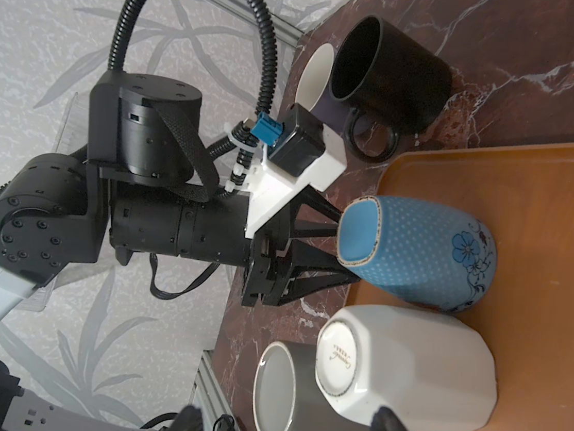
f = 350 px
The real-world length of the blue dotted mug near (x=414, y=253) comes to approximately 4.8 in.
Depth-wise, of the black mug near (x=389, y=77) and the blue dotted mug near (x=414, y=253), the nearer is the blue dotted mug.
